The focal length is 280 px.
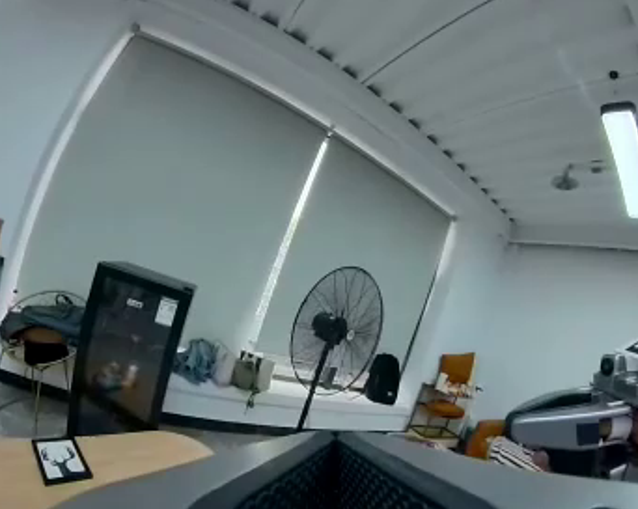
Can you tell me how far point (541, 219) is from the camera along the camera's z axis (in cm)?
247.9

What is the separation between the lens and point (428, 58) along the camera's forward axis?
1.536m

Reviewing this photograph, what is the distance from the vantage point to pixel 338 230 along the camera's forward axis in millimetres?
2197

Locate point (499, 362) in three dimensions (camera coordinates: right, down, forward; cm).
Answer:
(188.2, 109.9, 247.0)

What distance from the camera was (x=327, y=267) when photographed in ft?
7.141

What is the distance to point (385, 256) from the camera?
93.05 inches

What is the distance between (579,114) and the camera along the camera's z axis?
4.239 ft

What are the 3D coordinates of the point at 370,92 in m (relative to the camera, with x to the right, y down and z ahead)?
(0.367, -1.234, 1.995)

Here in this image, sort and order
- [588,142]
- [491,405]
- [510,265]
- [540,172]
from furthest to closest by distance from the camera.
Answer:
1. [510,265]
2. [491,405]
3. [540,172]
4. [588,142]

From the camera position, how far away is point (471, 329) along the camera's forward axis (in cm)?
261.3

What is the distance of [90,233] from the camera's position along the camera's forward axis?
1.486m

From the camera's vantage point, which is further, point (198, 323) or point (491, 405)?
point (491, 405)

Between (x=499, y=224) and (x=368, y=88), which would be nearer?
(x=368, y=88)

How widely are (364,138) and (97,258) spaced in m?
2.000

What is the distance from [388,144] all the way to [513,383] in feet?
8.448

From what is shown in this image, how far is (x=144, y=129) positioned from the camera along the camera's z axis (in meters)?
1.596

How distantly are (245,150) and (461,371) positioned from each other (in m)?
2.755

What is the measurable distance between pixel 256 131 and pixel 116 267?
137.0cm

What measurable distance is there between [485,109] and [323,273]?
5.490 feet

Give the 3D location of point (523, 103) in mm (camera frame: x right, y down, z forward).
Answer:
(1281, -1020, 1478)

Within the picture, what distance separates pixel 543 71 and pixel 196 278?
8.076 feet

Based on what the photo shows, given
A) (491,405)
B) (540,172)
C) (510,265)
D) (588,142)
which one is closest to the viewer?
(588,142)
